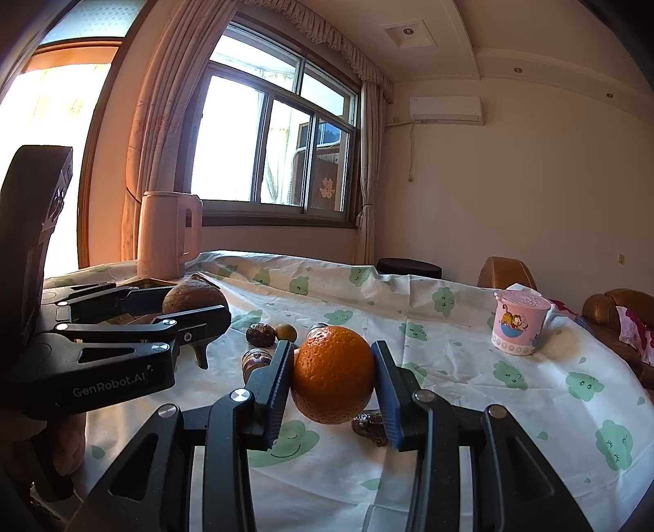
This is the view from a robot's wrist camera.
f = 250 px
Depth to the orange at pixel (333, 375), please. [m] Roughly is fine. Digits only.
0.1
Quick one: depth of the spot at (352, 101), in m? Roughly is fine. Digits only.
2.2
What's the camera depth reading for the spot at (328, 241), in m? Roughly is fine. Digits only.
2.2
